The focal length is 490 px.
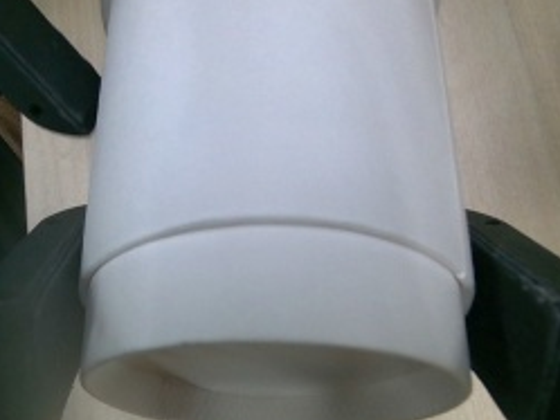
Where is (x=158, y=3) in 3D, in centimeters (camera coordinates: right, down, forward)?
(-1.9, -3.2, 7.3)

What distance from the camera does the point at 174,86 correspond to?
65 mm

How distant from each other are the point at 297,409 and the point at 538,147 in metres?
0.12

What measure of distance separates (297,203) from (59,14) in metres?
0.19

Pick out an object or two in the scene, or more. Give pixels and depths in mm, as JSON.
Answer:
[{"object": "cup", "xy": [275, 162], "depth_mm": 58}]

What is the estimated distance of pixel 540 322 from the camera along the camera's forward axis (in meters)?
0.07

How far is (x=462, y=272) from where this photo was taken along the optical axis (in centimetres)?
6.8

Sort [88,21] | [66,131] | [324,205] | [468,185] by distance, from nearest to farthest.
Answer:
[324,205] → [66,131] → [468,185] → [88,21]

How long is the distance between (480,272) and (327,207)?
36 millimetres

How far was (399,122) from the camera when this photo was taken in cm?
6.6

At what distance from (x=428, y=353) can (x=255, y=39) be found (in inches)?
1.77

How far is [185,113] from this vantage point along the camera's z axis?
0.06m

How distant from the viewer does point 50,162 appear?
0.19 meters

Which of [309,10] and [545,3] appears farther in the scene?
[545,3]

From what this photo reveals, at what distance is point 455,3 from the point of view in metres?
0.18

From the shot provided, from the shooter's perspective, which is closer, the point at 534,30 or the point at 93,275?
the point at 93,275

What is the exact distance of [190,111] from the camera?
6.3 centimetres

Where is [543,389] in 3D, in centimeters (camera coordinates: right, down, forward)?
(3.3, 2.3, 6.7)
